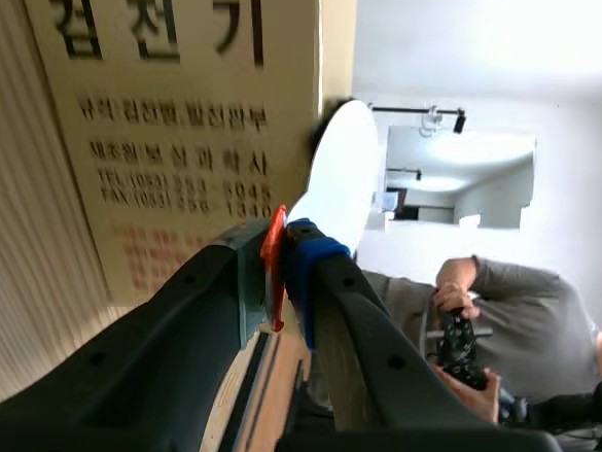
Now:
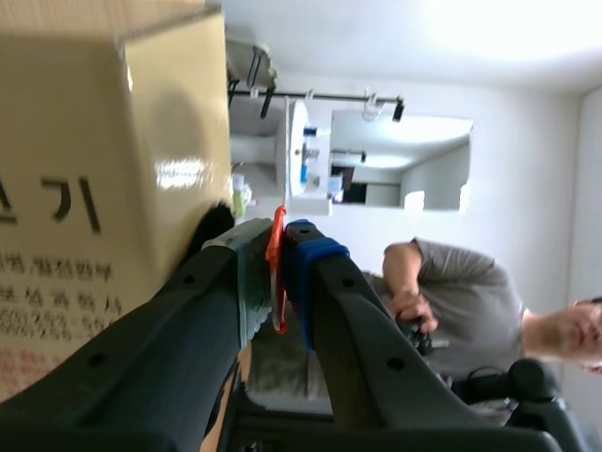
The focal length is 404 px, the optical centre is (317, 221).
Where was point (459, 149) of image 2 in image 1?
[520, 170]
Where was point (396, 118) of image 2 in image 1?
[457, 131]
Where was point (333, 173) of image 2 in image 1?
[389, 190]
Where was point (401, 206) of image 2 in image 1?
[456, 224]
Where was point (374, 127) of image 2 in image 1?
[430, 145]
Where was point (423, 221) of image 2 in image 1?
[480, 238]
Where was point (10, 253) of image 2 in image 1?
[165, 100]
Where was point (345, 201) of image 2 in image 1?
[398, 219]
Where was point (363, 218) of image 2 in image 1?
[417, 233]
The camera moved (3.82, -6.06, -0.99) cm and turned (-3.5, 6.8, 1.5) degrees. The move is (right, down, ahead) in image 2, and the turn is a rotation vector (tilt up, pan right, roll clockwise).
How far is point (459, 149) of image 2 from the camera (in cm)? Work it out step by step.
Same point in image 1: (520, 170)
Lens distortion: small
Without the rotation = (520, 170) rotated by (3.5, -6.8, -1.5) degrees = (463, 143)
Disparity in y = 143 − 149 = -6 px, too small to triangulate
Depth by eye ≈ 248.8 cm
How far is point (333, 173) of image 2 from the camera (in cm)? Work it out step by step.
Same point in image 1: (389, 190)
Lens distortion: small
Without the rotation = (389, 190) rotated by (3.5, -6.8, -1.5) degrees = (339, 164)
Disparity in y = 164 − 173 = -9 px, too small to triangulate
Depth by eye ≈ 264.8 cm
